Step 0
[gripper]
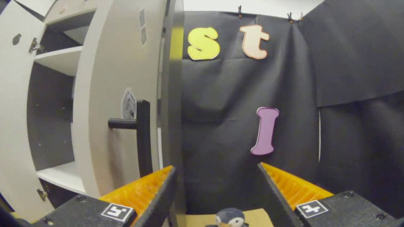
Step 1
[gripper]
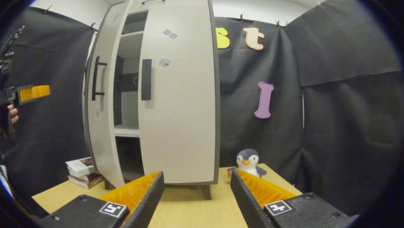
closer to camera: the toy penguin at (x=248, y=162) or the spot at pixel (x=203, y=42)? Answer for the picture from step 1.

The spot at pixel (x=203, y=42).

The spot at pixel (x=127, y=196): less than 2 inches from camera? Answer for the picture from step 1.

No.

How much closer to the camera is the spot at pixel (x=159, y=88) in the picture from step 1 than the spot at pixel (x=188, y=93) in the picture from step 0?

16.4 inches.

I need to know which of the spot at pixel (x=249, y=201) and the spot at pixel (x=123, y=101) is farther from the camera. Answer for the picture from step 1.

The spot at pixel (x=123, y=101).

